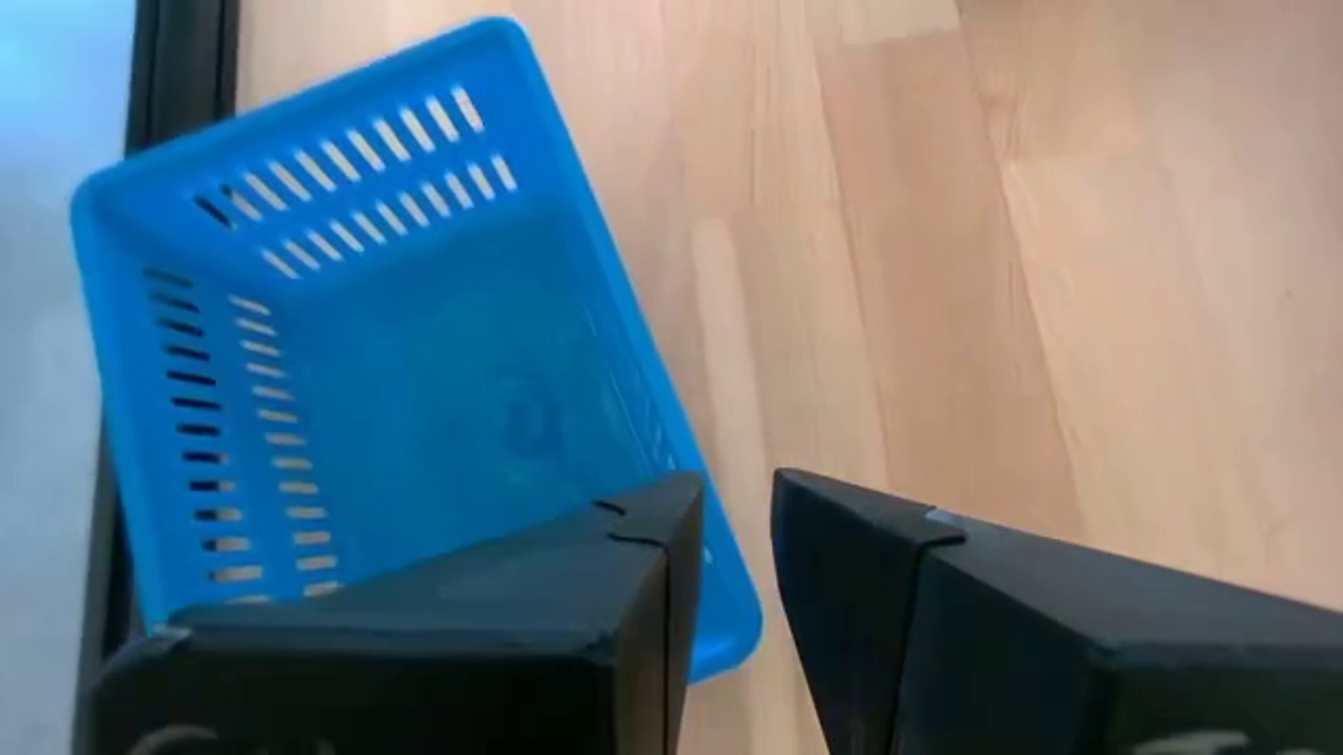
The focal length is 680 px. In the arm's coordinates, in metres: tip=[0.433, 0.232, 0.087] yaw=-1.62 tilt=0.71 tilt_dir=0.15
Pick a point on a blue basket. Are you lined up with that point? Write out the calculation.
Blue basket: pixel (389, 386)
Spot straight below the gripper: (769, 558)
Offset right in the picture ~ -0.125 m
Offset up in the picture ~ 0.057 m
Picture right, in the arm's axes = (cos(yaw), sin(yaw)) = (cos(-1.62), sin(-1.62)) = (-0.049, -0.999)
Picture up, in the arm's axes = (-sin(yaw), cos(yaw)) = (0.999, -0.049)
Move = offset right * picture right + offset up * picture up = -0.125 * (-0.049, -0.999) + 0.057 * (0.999, -0.049) = (0.063, 0.122) m
Target = tip + move = (0.433, 0.232) + (0.063, 0.122) = (0.496, 0.354) m
Length of the move = sqrt(0.063**2 + 0.122**2) = 0.137 m
Lined up (within 0.02 m)? 0.137 >= 0.02, so no
